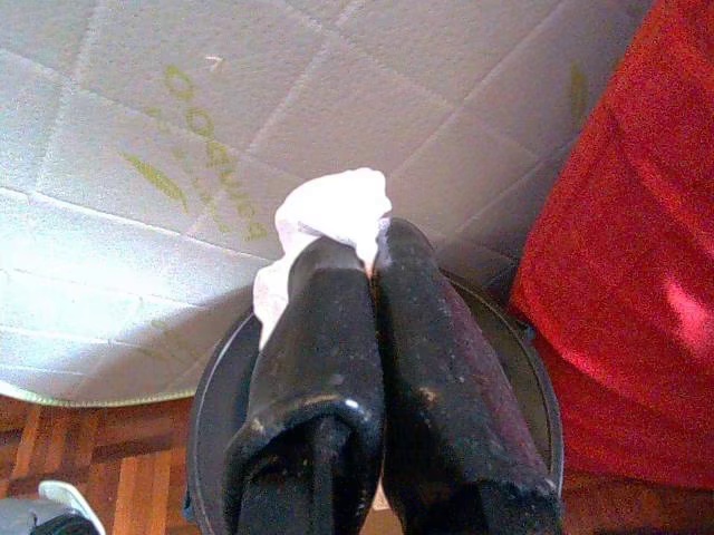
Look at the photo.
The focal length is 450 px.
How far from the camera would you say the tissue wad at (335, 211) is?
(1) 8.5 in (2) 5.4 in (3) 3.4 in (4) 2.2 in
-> 3
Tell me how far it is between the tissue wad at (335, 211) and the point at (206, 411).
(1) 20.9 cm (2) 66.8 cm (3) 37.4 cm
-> 3
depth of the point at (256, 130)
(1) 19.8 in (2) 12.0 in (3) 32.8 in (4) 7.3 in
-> 2
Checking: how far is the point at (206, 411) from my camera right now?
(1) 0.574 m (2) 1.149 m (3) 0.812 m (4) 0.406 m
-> 4
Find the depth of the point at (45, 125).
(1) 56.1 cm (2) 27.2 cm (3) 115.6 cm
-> 2
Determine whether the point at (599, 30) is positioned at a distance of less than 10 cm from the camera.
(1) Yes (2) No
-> 2
